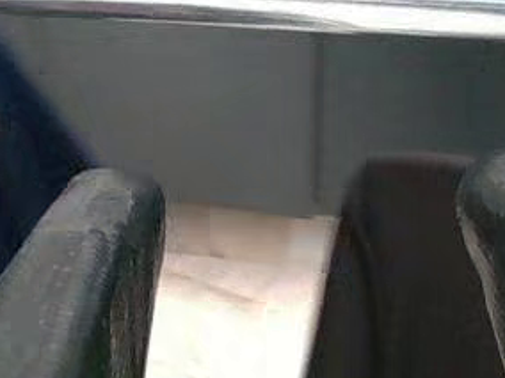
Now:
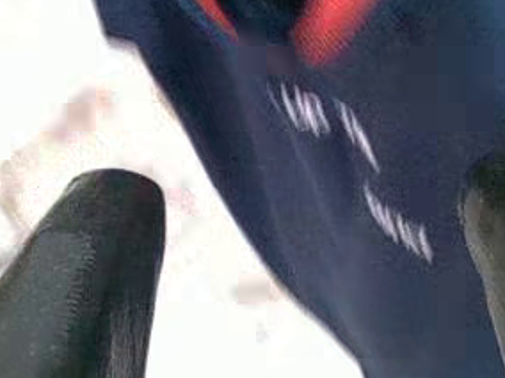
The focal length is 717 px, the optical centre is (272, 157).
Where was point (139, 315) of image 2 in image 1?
on the gripper
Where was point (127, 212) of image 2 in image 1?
on the gripper
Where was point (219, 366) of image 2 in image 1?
out of view
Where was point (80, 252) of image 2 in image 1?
on the gripper
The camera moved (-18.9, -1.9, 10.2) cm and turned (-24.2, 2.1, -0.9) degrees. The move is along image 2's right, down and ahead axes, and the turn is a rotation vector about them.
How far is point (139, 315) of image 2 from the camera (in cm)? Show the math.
In image 1: it moves with the camera, so can't triangulate
Depth ≈ 7.6 cm
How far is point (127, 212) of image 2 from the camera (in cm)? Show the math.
In image 1: it moves with the camera, so can't triangulate
Depth ≈ 8.3 cm
